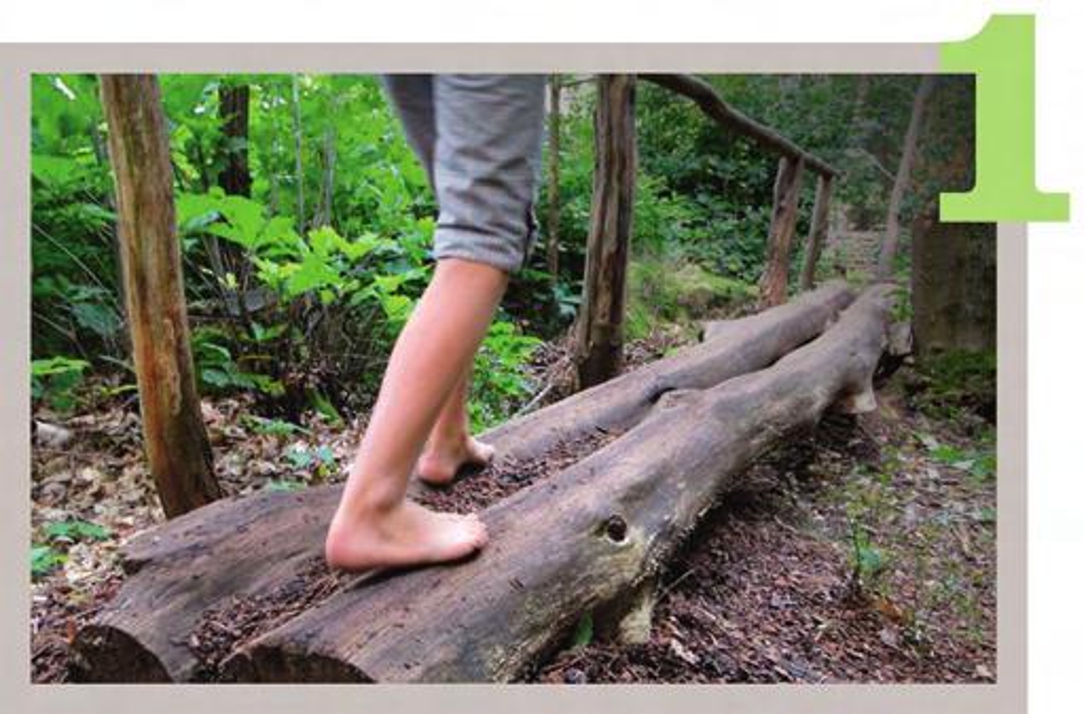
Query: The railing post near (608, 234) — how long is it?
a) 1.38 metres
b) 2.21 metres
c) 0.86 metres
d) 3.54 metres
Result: c
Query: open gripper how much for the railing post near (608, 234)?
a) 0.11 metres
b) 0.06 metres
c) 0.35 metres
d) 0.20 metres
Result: a
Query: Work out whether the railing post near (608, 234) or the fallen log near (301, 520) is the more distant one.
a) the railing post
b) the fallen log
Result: a
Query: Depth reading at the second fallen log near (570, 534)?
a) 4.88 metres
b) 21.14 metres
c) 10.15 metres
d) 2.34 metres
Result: d
